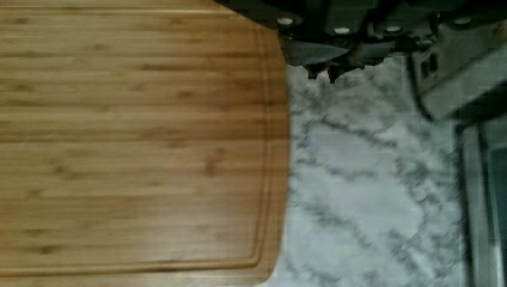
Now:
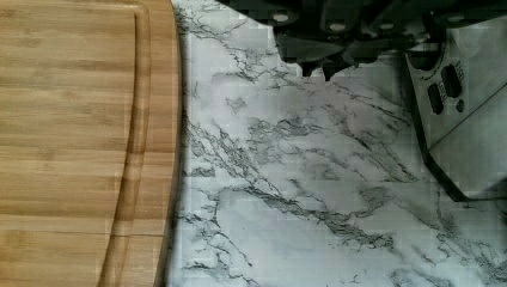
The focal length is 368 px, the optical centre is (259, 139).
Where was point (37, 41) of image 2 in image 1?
[199, 40]
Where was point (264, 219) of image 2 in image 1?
[332, 135]
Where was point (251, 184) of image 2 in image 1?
[323, 118]
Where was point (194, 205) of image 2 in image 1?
[295, 129]
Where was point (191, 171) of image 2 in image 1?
[292, 112]
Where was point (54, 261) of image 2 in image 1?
[241, 159]
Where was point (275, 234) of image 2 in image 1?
[338, 143]
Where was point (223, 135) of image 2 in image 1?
[305, 91]
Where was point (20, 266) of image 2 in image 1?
[226, 162]
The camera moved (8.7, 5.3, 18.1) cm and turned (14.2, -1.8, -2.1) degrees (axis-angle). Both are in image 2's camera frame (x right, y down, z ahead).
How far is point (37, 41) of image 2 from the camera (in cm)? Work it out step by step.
In image 1: (199, 40)
Lens distortion: small
With the camera's turn undone = (199, 40) rotated by (-14.2, 1.8, 2.1) degrees = (215, 132)
Disparity in x = 215 - 37 = 178 px
Pixels from centre = 215 - 259 = -44 px
Depth = (focal length · move right - pixels from centre · move ahead) / disparity = (368 · 8.7 - (-44) · 18.1) / 178 = (3201.6 - (-796.4)) / 178 = 3998 / 178 = 22.5 cm
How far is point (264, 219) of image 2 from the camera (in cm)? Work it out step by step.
In image 1: (332, 135)
Lens distortion: small
With the camera's turn undone = (332, 135) rotated by (-14.2, 1.8, 2.1) degrees = (345, 231)
Disparity in x = 345 - 264 = 81 px
Pixels from centre = 345 - 259 = 86 px
Depth = (focal length · move right - pixels from centre · move ahead) / disparity = (368 · 8.7 - 86 · 18.1) / 81 = (3201.6 - 1556.6) / 81 = 1645 / 81 = 20.3 cm
